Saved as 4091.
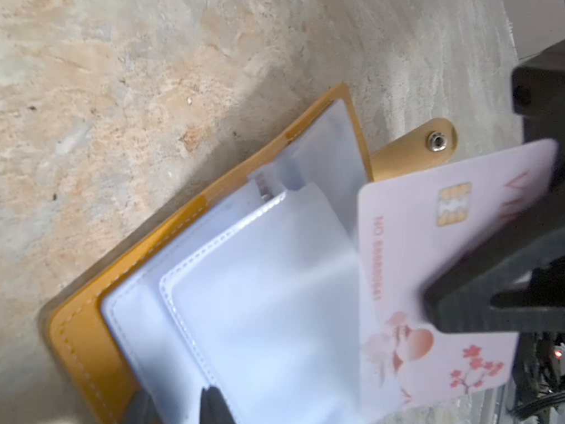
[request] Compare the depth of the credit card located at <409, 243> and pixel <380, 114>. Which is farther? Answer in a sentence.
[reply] Between the credit card located at <409, 243> and pixel <380, 114>, the object deeper in the scene is pixel <380, 114>.
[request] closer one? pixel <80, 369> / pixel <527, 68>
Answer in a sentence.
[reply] Of pixel <80, 369> and pixel <527, 68>, the one in front from the camera's view is pixel <80, 369>.
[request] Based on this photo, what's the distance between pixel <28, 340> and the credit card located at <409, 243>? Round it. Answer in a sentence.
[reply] The direct distance between pixel <28, 340> and the credit card located at <409, 243> works out to 11 cm.
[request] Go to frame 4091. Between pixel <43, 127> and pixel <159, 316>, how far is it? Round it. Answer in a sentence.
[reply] The real-world distance between pixel <159, 316> and pixel <43, 127> is approximately 5 cm.
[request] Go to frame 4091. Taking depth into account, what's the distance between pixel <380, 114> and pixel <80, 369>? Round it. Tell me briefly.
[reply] As the crow flies, pixel <380, 114> to pixel <80, 369> is 20 cm.
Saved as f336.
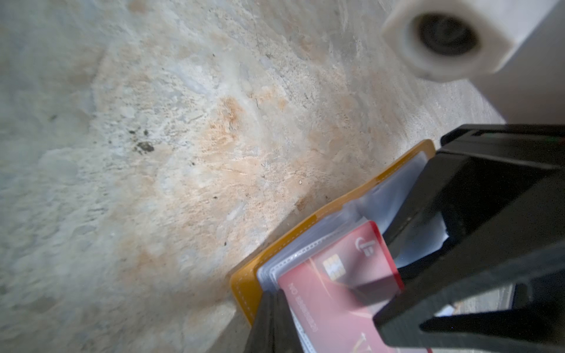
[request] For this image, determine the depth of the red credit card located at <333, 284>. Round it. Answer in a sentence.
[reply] Measured from the camera, the red credit card located at <333, 284> is 9 cm away.
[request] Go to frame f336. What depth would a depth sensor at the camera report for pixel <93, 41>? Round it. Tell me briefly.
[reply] Measured from the camera, pixel <93, 41> is 8 cm away.
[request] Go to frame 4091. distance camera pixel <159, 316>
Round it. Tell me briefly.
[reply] The photo places pixel <159, 316> at a depth of 9 cm.
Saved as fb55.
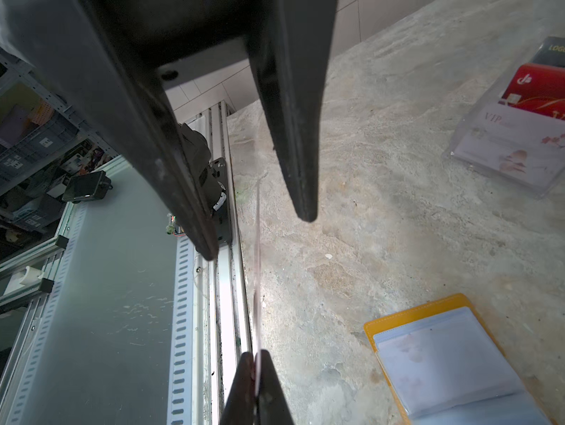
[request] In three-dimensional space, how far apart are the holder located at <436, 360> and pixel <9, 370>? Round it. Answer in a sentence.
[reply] The actual distance between the holder located at <436, 360> and pixel <9, 370> is close to 78 cm.
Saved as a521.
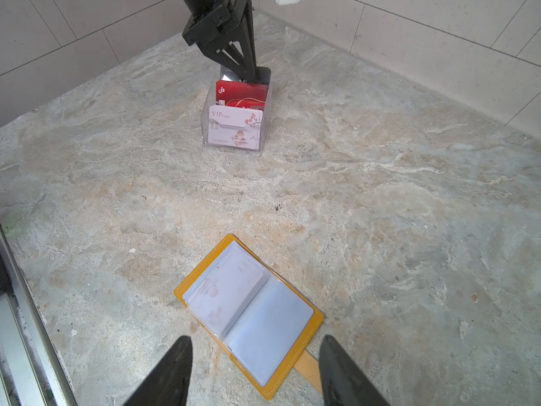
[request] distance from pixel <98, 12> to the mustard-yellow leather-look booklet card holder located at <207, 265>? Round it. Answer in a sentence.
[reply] The distance from pixel <98, 12> to the mustard-yellow leather-look booklet card holder located at <207, 265> is 61 cm.
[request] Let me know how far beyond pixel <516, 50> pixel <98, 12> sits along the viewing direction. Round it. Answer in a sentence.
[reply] Subtracting the depth of pixel <516, 50> from that of pixel <98, 12> gives 10 cm.
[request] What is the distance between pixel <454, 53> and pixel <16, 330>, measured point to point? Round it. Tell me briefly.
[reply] As the crow flies, pixel <454, 53> to pixel <16, 330> is 79 cm.
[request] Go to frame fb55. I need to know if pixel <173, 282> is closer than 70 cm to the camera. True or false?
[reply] true
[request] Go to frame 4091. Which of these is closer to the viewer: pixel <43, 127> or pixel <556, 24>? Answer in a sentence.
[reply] Of pixel <43, 127> and pixel <556, 24>, the one in front from the camera's view is pixel <43, 127>.
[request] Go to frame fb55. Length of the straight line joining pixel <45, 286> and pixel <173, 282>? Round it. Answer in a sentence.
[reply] Pixel <173, 282> lies at a distance from pixel <45, 286> of about 39 cm.
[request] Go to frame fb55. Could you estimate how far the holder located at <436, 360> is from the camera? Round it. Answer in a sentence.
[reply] The camera sees the holder located at <436, 360> at a depth of 24 cm.
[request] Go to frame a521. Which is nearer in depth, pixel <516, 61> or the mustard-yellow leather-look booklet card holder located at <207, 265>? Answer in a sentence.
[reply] Between pixel <516, 61> and the mustard-yellow leather-look booklet card holder located at <207, 265>, the one closer to the camera is the mustard-yellow leather-look booklet card holder located at <207, 265>.
